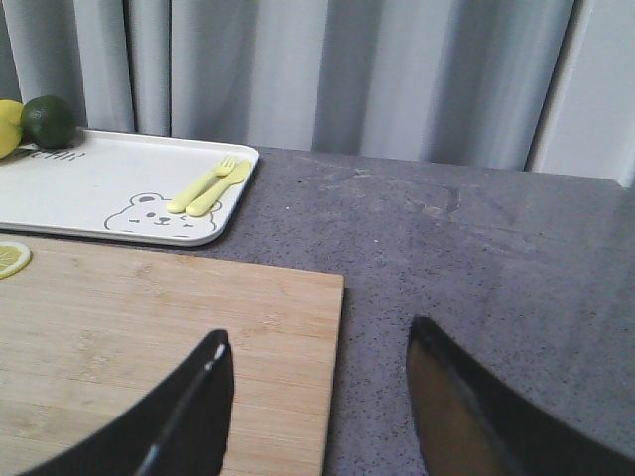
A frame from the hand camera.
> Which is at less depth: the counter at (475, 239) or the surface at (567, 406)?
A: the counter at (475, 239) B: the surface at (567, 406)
B: the surface at (567, 406)
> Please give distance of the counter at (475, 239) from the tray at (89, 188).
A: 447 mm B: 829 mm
A: 447 mm
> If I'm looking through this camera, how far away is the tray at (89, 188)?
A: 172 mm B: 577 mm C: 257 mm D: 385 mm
B: 577 mm
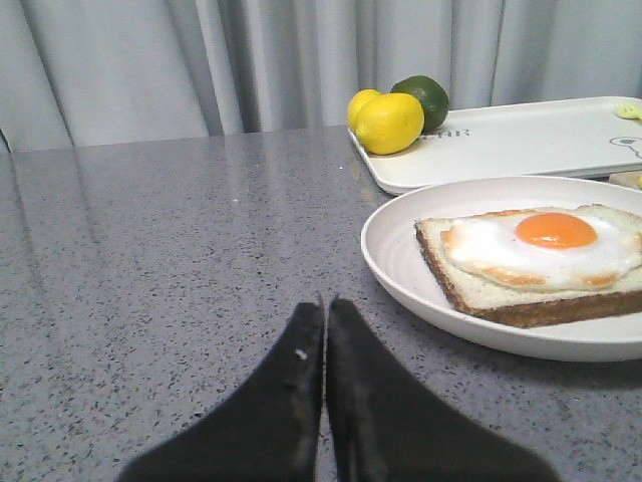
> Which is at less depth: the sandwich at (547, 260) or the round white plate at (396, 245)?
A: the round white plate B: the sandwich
B: the sandwich
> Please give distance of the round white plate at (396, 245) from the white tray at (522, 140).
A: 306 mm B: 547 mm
A: 306 mm
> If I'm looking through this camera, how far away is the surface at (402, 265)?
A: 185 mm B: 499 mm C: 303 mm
C: 303 mm
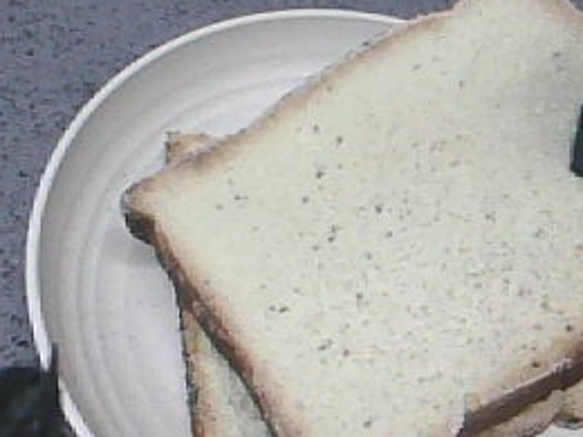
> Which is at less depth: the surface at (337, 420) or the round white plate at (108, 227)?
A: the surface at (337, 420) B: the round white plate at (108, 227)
A: the surface at (337, 420)
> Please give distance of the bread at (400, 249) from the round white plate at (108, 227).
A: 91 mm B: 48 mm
A: 91 mm
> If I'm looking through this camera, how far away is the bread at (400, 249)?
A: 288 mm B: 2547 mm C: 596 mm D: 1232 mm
A: 288 mm
